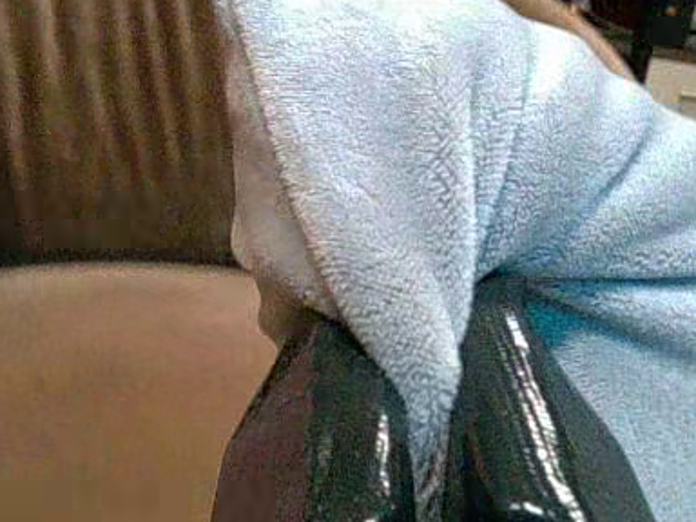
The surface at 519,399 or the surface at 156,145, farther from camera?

The surface at 156,145

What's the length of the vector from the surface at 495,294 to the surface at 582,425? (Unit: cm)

Approx. 1.9 cm

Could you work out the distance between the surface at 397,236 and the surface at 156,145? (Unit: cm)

Approx. 56.1 cm

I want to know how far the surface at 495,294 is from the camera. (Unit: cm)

Approx. 8.3 cm

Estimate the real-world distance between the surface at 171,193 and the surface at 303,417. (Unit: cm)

Approx. 57.5 cm

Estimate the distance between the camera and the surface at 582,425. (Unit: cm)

Approx. 6.9 cm

